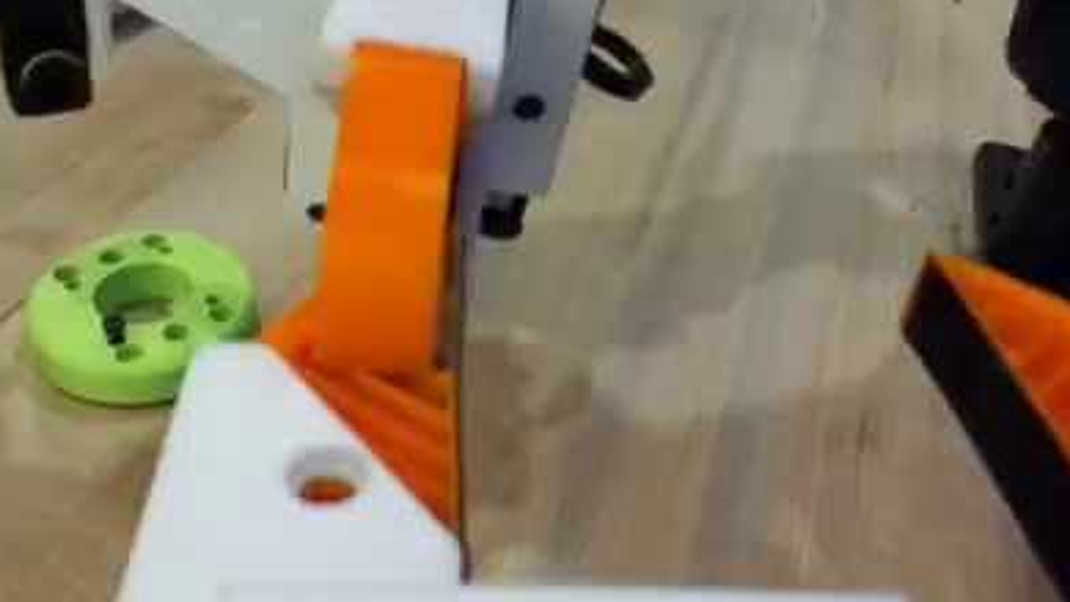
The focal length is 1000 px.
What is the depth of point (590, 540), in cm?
34.1
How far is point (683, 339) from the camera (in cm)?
42.8
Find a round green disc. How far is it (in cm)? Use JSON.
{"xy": [144, 311], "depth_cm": 41.4}
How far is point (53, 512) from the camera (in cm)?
33.7
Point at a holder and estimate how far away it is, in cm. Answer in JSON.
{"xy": [75, 339], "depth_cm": 37.6}
